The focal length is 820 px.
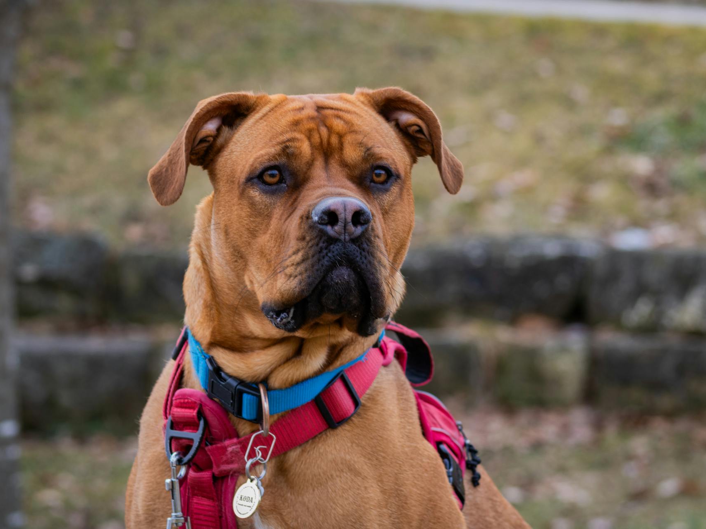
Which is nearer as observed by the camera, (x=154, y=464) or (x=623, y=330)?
(x=154, y=464)

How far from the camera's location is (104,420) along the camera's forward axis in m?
7.25

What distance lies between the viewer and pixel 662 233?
8.07 m

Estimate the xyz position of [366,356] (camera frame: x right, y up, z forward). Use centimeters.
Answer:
(5, -32, 284)

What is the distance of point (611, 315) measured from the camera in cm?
754

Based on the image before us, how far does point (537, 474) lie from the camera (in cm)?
653

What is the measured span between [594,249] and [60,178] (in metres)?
5.65

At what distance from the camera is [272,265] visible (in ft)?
8.96

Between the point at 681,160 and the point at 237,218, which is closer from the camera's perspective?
the point at 237,218

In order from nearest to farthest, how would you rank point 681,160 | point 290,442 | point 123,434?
point 290,442 → point 123,434 → point 681,160

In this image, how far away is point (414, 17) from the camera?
453 inches

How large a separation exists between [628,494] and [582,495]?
35 centimetres

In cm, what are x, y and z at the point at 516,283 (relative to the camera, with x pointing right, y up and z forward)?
(150, -17, 758)

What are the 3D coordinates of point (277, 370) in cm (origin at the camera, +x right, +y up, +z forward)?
(-25, -36, 278)

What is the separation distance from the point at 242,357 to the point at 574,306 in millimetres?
5529

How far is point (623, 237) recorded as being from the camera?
794 cm

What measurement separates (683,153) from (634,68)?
1822 mm

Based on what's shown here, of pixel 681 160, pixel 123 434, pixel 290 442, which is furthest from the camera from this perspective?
pixel 681 160

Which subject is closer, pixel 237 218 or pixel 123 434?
pixel 237 218

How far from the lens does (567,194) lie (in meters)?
8.66

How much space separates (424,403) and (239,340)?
826 mm

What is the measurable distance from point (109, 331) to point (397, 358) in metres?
5.20

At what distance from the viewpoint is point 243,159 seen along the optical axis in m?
2.87
